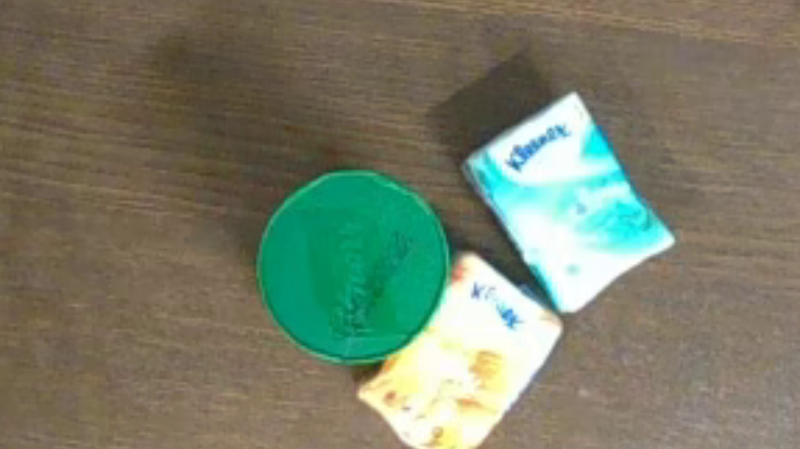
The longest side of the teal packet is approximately 7.3 centimeters.
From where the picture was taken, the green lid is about 31.0 centimeters away.
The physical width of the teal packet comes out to 5.0 centimeters.
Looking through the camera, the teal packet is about 36.1 centimeters away.
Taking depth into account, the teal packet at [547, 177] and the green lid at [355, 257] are 10.1 centimeters apart.
